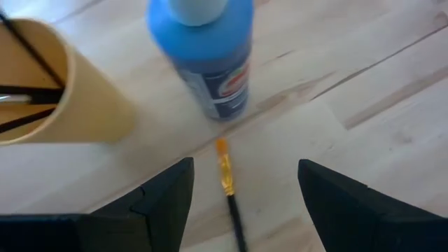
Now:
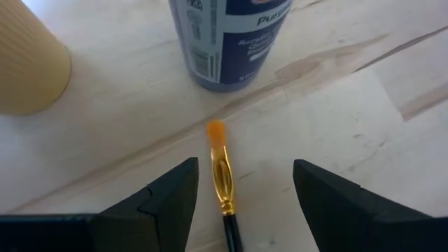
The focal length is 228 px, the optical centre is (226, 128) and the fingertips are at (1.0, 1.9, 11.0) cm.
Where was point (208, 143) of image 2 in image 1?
[216, 153]
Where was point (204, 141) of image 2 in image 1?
[213, 151]
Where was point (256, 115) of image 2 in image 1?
[247, 132]
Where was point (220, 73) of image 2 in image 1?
[218, 114]
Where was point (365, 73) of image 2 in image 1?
[318, 100]
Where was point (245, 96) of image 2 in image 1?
[238, 122]
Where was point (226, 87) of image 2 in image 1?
[225, 118]
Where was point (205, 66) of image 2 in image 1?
[209, 111]
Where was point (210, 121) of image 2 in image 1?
[217, 139]
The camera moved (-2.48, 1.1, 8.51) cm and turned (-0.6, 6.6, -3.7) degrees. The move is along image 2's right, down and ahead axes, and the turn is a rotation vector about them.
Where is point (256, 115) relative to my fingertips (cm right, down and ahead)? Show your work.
Match in image 1: (247, 132)
Lens distortion: small
Corrected for the turn = (247, 132) rotated by (0.6, -6.6, 3.7) degrees = (220, 130)
Parallax in x = 220 - 256 = -36 px
Pixels from centre = 220 - 226 = -6 px
Depth = (focal length * move right - pixels from centre * move ahead) / parallax = (228 * (-2.48) - (-6) * 8.51) / (-36) = (-565.44 - (-51.06)) / (-36) = -514.38 / (-36) = 14.3 cm
Right of the camera = (x - centre x) * depth / focal length = (256 - 226) * 14.3 / 228 = 1.9 cm
Down from the camera = (y - centre y) * depth / focal length = (115 - 128) * 14.3 / 228 = -0.8 cm
Offset = (right, down, depth) - fingertips = (1.9, -0.8, 14.3) - (1.0, 1.9, 11.0) = (0.9, -2.7, 3.3) cm
Is that point where the fingertips would close? no
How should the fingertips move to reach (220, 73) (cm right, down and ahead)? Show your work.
Match in image 1: (218, 114)
Lens distortion: small
Corrected for the turn = (218, 114) rotated by (0.6, -6.6, 3.7) degrees = (192, 110)
Parallax in y = 110 - 73 = 37 px
Pixels from centre = 110 - 128 = -18 px
Depth = (focal length * move down - pixels from centre * move ahead) / parallax = (228 * 1.1 - (-18) * 8.51) / 37 = (250.8 - (-153.18)) / 37 = 403.98 / 37 = 10.9 cm
Right of the camera = (x - centre x) * depth / focal length = (220 - 226) * 10.9 / 228 = -0.3 cm
Down from the camera = (y - centre y) * depth / focal length = (73 - 128) * 10.9 / 228 = -2.6 cm
Offset = (right, down, depth) - fingertips = (-0.3, -2.6, 10.9) - (1.0, 1.9, 11.0) = (-1.3, -4.5, -0.1) cm
Is that point where the fingertips would close? no
